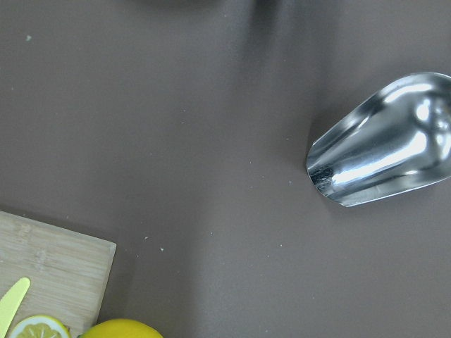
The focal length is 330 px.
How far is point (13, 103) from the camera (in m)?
0.33
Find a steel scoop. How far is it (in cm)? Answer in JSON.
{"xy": [389, 149], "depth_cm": 29.8}
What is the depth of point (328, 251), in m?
0.32
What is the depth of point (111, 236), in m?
0.32
